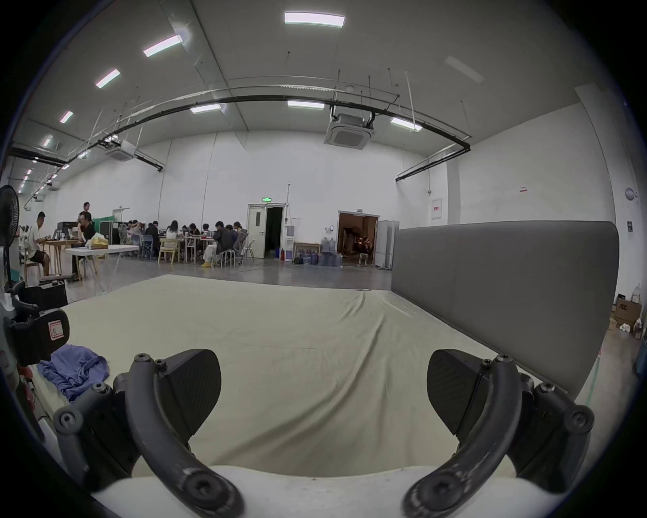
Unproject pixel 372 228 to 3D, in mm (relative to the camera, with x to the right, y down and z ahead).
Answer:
(2041, -1279, 7791)

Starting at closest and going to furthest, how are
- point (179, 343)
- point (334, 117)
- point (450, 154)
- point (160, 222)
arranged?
1. point (179, 343)
2. point (334, 117)
3. point (450, 154)
4. point (160, 222)

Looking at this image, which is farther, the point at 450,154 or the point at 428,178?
the point at 428,178

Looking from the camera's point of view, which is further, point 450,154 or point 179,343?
point 450,154

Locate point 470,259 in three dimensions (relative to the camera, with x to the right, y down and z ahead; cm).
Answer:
(65.6, 0.4, 69.0)

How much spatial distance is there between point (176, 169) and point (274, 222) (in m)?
5.201

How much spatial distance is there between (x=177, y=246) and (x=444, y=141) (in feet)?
33.018

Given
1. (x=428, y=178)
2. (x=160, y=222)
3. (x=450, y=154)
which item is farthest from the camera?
(x=428, y=178)

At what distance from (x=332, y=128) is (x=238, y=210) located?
482.5cm

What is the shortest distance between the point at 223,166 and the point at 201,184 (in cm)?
117.9

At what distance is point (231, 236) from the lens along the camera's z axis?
15.323ft

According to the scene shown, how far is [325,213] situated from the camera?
281.40 inches

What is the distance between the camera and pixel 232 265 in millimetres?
5057

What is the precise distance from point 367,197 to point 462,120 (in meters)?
4.724

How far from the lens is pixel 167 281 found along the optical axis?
1.132 meters

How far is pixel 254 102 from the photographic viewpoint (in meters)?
4.656

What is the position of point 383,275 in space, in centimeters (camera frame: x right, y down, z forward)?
(183.3, 49.7, 563.8)

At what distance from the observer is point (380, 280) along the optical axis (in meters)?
4.781

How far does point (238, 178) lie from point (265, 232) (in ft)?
7.933

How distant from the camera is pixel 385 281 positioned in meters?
4.727

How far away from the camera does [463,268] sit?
2.408ft

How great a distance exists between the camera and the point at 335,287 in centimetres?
382.5
